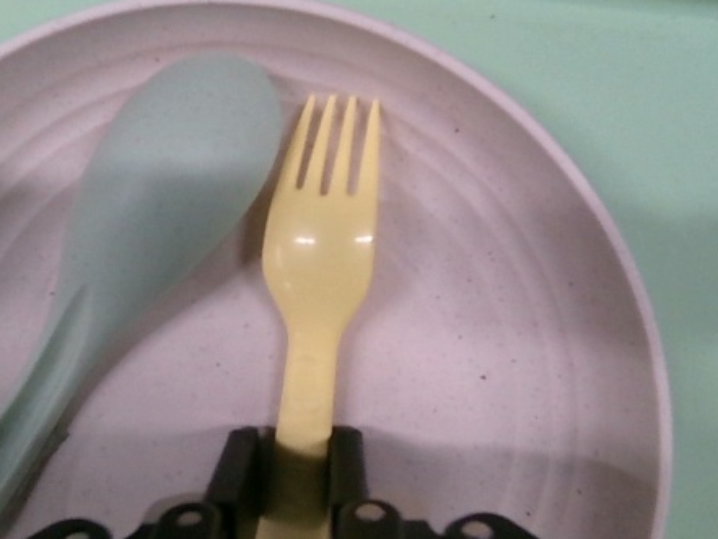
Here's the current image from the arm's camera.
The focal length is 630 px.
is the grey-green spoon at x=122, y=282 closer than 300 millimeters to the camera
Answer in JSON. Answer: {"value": true}
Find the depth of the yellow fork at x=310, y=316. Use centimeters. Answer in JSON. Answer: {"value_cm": 15.0}
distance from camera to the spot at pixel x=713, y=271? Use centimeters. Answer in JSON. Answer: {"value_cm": 16.3}
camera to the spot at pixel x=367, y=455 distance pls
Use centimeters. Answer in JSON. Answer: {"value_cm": 16.4}
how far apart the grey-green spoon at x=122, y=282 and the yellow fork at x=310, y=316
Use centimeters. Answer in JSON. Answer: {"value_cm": 4.3}
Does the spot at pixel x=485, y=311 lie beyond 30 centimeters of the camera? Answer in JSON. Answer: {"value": false}
